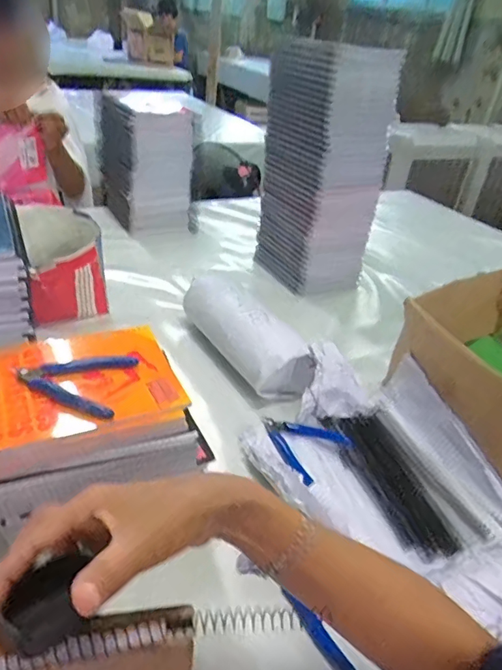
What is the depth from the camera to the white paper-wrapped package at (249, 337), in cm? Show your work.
Edge pixels: (197, 276), (303, 392)
Real span parallel to the image plane: about 25.2 cm
Span in pixels = sqrt((303 - 197)^2 + (392 - 276)^2) = 157 px
Focal length: about 490 px
Depth = focal length * real span / span in pixels = 490 * 25.2 / 157 = 78.6 cm
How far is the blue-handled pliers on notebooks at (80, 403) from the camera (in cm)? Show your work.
Edge pixels: (21, 368), (133, 368)
Real span parallel to the image plane: about 11.4 cm
Span in pixels = 133 - 21 = 112 px
Depth = focal length * real span / span in pixels = 490 * 11.4 / 112 = 49.9 cm
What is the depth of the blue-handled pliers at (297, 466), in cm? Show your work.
Edge pixels: (264, 422), (350, 443)
Real span parallel to the image plane: about 12.0 cm
Span in pixels = sqrt((350 - 264)^2 + (443 - 422)^2) = 89 px
Depth = focal length * real span / span in pixels = 490 * 12.0 / 89 = 66.1 cm
